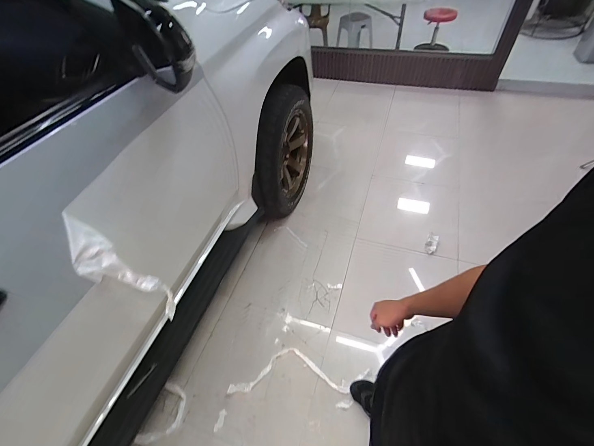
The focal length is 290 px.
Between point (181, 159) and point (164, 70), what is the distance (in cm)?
48.0

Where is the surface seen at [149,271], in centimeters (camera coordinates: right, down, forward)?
(-65.7, 21.8, 129.0)

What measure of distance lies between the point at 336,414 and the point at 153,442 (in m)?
0.815

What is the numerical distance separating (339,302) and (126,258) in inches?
41.46

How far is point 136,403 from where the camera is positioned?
1335mm

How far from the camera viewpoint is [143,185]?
1.156 meters

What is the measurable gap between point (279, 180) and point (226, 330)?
89.9 cm

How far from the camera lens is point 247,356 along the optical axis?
147.3cm

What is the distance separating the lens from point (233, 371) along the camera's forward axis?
1426 millimetres

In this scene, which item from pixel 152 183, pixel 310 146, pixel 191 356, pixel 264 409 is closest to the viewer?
pixel 152 183

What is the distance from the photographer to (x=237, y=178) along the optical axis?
53.95 inches

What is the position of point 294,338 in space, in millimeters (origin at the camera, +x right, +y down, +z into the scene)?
(-14, 596, 1499)

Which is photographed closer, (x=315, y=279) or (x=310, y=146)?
(x=315, y=279)

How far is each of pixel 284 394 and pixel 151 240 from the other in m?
0.929

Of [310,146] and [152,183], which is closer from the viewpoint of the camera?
[152,183]

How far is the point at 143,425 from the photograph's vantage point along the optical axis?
1332 mm

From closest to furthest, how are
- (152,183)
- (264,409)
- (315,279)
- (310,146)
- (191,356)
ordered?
(152,183), (264,409), (191,356), (315,279), (310,146)

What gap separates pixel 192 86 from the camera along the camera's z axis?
3.328 feet

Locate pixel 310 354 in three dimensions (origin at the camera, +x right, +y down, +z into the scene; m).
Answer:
(0.070, 0.655, 1.445)

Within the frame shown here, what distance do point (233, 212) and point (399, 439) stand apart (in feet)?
4.058

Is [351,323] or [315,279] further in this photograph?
[315,279]

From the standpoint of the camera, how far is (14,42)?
94.2 centimetres

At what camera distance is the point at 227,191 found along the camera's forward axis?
1375mm
